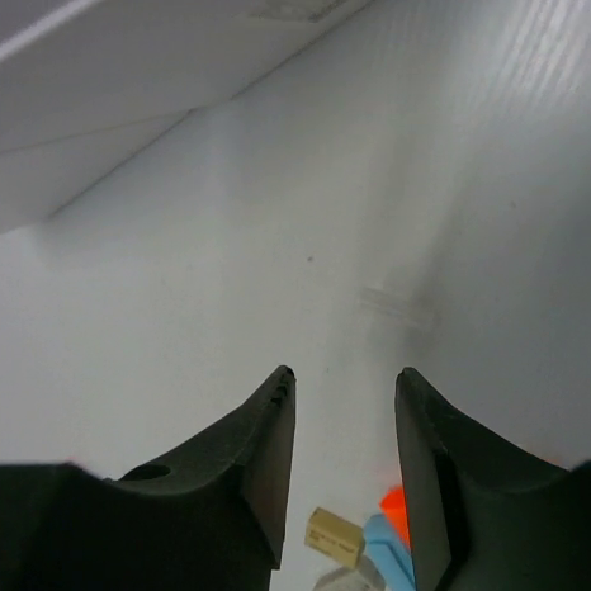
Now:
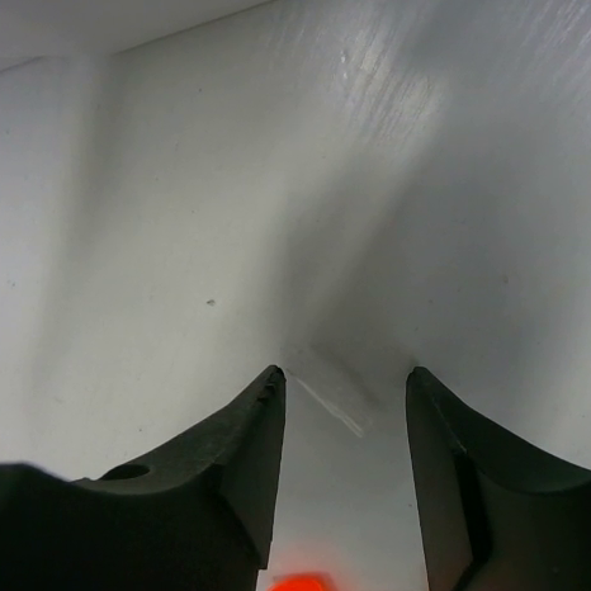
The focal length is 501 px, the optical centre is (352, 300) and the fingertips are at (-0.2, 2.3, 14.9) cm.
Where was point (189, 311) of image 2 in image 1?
[296, 268]
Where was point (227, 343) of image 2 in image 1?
[324, 288]
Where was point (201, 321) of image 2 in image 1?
[304, 274]
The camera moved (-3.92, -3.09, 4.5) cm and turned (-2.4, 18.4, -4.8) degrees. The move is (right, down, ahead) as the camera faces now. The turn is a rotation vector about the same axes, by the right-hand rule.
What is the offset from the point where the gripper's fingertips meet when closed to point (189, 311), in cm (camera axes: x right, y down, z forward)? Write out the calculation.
Match in image 1: (296, 268)
Lens distortion: small
Without the rotation = (296, 268) rotated by (2.4, -18.4, 4.8) degrees = (125, 230)
Disparity in y = 230 - 311 = -81 px
Pixels from centre = 230 - 300 = -70 px
Depth = (focal length × move down - pixels from centre × move ahead) / disparity = (501 × (-3.09) - (-70) × 4.5) / (-81) = (-1548.09 - (-315)) / (-81) = -1233.09 / (-81) = 15.2 cm
Right of the camera = (x - centre x) × depth / focal length = (189 - 352) × 15.2 / 501 = -4.9 cm
Down from the camera = (y - centre y) × depth / focal length = (311 - 300) × 15.2 / 501 = 0.3 cm
Offset = (right, down, depth) - fingertips = (-4.9, 0.3, 15.2) - (-0.2, 2.3, 14.9) = (-4.7, -2.0, 0.3) cm
Between the fingers? no
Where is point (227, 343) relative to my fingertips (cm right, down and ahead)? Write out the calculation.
Match in image 1: (324, 288)
Lens distortion: small
Without the rotation = (324, 288) rotated by (2.4, -18.4, 4.8) degrees = (156, 256)
Disparity in y = 256 - 343 = -87 px
Pixels from centre = 256 - 300 = -44 px
Depth = (focal length × move down - pixels from centre × move ahead) / disparity = (501 × (-3.09) - (-44) × 4.5) / (-87) = (-1548.09 - (-198)) / (-87) = -1350.09 / (-87) = 15.5 cm
Right of the camera = (x - centre x) × depth / focal length = (227 - 352) × 15.5 / 501 = -3.9 cm
Down from the camera = (y - centre y) × depth / focal length = (343 - 300) × 15.5 / 501 = 1.3 cm
Offset = (right, down, depth) - fingertips = (-3.9, 1.3, 15.5) - (-0.2, 2.3, 14.9) = (-3.7, -1.0, 0.6) cm
Between the fingers? maybe
